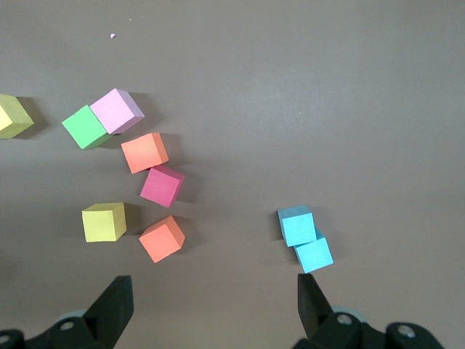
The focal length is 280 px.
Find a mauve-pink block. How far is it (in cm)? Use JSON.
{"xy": [117, 110], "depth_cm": 50.5}
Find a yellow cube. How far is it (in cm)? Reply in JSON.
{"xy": [104, 219], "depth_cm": 53.9}
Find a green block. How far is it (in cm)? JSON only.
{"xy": [83, 125], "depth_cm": 51.2}
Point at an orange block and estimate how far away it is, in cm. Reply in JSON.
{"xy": [144, 152], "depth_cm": 51.8}
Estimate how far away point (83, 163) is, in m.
0.58
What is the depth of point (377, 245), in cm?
61.2
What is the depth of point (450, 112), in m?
0.56
